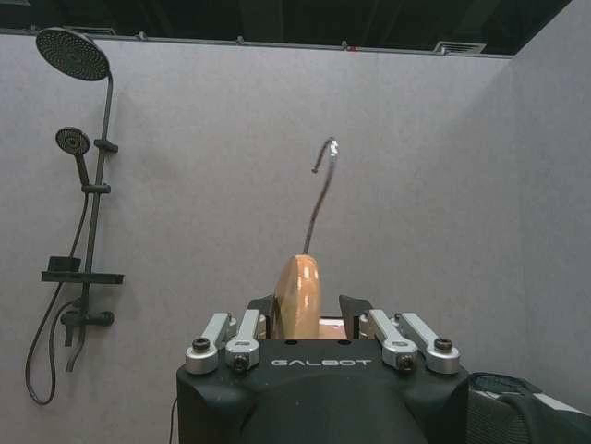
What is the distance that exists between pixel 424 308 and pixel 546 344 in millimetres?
466

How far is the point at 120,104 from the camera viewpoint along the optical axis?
160.2cm

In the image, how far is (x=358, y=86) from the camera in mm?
1639

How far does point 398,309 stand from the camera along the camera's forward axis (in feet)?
4.905

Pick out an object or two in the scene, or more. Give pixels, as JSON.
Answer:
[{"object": "light wooden hanger", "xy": [300, 296]}]

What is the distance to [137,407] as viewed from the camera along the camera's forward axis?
4.648 feet

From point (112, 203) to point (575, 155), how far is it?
1.804 metres

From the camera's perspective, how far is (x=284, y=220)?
154.0cm

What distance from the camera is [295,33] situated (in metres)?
4.545

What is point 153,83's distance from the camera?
5.308 ft

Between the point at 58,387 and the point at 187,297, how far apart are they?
2.000 feet

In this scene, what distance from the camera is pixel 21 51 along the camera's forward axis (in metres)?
1.629

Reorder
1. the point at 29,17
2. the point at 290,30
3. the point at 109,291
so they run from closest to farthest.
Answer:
the point at 109,291
the point at 29,17
the point at 290,30

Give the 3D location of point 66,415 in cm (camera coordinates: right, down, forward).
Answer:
(-88.4, 75.4, 140.5)

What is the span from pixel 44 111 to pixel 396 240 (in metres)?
1.643

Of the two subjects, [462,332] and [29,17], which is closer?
[462,332]

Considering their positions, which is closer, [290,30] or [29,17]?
[29,17]

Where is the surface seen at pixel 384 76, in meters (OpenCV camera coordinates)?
(0.426, -0.674, 1.649)
